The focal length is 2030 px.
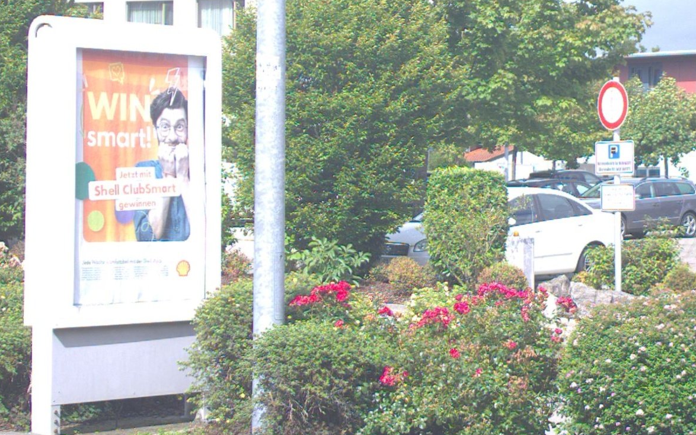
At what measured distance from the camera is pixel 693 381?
10122 mm

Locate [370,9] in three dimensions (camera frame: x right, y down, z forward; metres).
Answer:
(0.29, -2.70, 26.50)

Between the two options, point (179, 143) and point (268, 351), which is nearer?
point (268, 351)

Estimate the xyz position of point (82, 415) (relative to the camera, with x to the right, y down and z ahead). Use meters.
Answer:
(-1.83, 1.36, 14.10)

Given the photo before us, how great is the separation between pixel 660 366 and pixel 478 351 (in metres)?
1.72

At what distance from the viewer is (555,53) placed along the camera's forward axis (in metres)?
31.0

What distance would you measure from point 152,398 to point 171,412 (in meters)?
1.05

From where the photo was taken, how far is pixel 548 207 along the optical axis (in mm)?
24843

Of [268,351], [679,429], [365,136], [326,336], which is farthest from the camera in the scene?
[365,136]

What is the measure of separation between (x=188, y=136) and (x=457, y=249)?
1130 cm

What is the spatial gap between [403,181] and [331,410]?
593 inches

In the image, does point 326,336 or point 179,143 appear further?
point 179,143

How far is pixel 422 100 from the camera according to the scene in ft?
87.1

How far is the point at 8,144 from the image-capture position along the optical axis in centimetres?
3279

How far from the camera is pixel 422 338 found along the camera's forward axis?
11.8m

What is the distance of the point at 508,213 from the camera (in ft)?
82.3

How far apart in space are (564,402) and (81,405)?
3626mm

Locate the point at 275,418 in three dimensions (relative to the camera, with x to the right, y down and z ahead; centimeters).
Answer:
(-43, 119, 1214)

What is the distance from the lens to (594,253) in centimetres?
3010

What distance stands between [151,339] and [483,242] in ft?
39.5

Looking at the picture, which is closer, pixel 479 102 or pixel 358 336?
pixel 358 336

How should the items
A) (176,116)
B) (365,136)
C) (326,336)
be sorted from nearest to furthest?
(326,336)
(176,116)
(365,136)

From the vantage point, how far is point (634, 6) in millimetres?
31012
